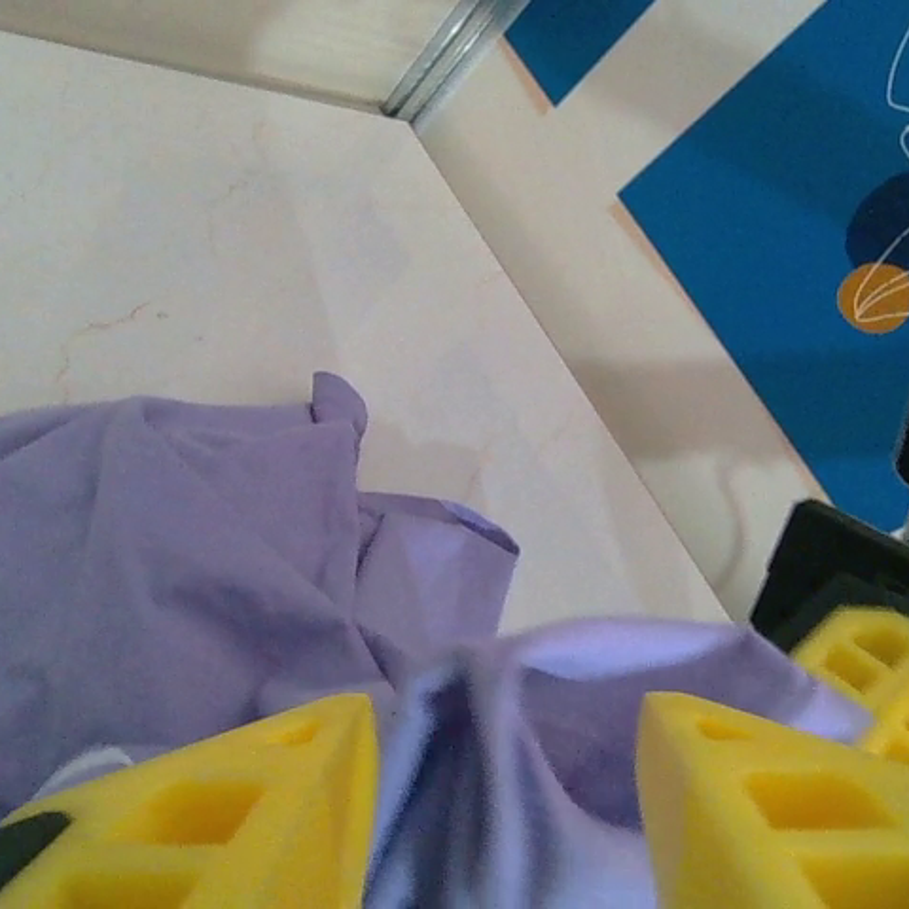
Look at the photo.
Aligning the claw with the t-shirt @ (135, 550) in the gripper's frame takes 0.136 m to the left and 0.079 m down.
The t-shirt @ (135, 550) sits 0.225 m from the gripper's fingertips.
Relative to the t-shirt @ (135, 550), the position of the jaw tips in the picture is lower.
